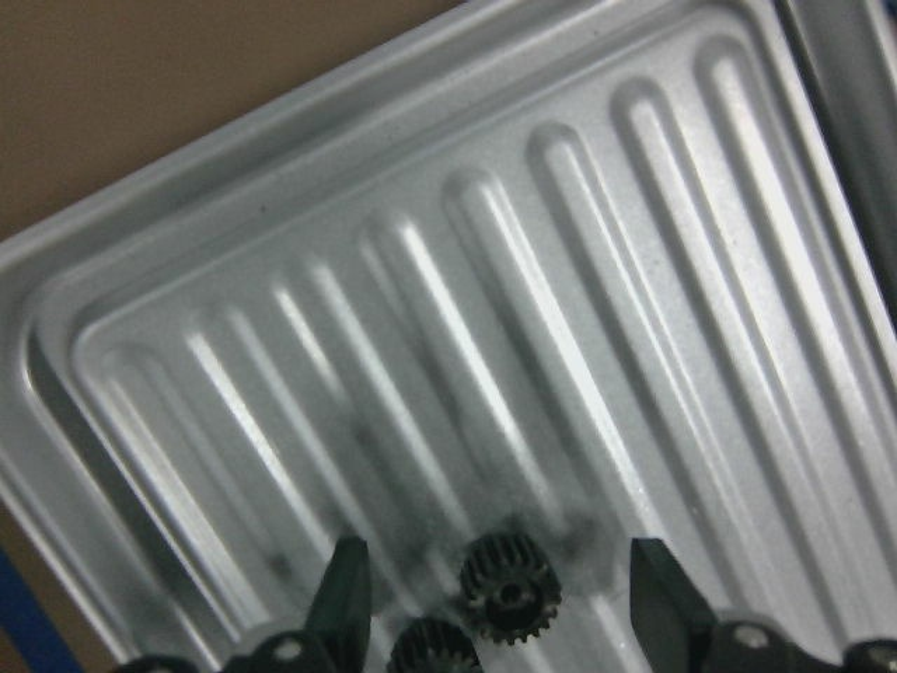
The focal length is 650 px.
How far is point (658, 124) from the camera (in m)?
0.143
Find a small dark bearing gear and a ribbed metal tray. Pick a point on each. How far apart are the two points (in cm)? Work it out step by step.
Small dark bearing gear: at (509, 581), depth ≈ 14.9 cm
Ribbed metal tray: at (527, 274), depth ≈ 14.5 cm
Offset in the image plane ≈ 7.0 cm
Depth offset = 14.9 - 14.5 = 0.4 cm
Straight-line distance = sqrt(offset in the image plane^2 + depth offset^2) = sqrt(7.0^2 + 0.4^2) = 7.0 cm
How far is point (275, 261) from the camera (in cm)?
13.9
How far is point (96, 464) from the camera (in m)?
0.142
